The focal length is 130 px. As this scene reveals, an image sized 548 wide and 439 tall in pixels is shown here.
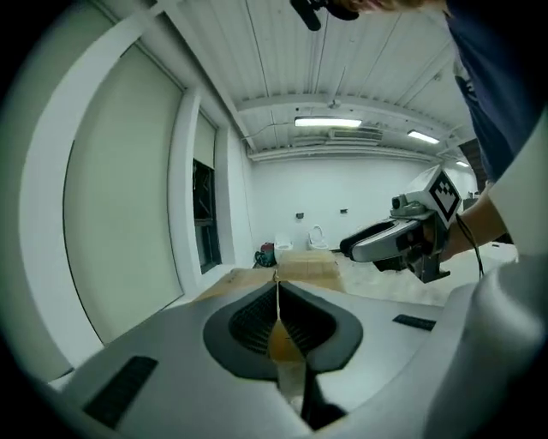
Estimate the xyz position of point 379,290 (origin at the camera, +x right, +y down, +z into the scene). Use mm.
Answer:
(1468, 997, 1390)

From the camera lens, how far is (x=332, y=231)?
3.028 m

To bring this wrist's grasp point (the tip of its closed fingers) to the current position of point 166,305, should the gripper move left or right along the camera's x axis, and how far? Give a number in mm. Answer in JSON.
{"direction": "left", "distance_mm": 863}

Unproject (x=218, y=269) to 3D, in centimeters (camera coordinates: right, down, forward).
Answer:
(-74.6, 66.5, 156.9)

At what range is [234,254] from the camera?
173.6 cm

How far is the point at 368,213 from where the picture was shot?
291.2cm

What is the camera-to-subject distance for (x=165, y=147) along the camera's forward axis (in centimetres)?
82.4

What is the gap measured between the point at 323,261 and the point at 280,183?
2394mm

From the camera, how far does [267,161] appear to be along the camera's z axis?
10.178ft

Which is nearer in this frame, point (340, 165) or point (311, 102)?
point (311, 102)

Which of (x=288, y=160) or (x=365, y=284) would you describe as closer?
(x=365, y=284)

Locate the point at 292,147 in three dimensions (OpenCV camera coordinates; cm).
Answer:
(39.3, -165.7, 272.0)

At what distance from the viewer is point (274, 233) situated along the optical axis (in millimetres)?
3146

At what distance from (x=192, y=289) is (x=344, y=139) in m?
3.493

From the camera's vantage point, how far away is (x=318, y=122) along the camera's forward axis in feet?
5.723

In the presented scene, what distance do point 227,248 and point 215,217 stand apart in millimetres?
467

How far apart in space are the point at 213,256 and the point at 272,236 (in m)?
1.636

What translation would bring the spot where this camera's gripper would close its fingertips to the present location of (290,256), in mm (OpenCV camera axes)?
(146, 320, 1146)

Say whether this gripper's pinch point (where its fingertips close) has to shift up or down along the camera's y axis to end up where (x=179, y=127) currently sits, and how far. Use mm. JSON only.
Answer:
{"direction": "up", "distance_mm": 894}

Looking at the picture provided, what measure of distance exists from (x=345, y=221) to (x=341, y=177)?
3.612 feet

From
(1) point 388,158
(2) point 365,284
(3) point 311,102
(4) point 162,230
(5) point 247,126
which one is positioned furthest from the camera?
(1) point 388,158

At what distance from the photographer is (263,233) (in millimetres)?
3164

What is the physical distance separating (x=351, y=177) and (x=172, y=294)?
3.889m

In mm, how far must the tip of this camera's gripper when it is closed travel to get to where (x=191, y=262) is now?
1105

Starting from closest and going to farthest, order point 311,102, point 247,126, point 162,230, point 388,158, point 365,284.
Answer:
1. point 162,230
2. point 311,102
3. point 365,284
4. point 247,126
5. point 388,158

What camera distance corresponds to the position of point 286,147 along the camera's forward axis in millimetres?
2692

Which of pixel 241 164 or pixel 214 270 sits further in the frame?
pixel 241 164
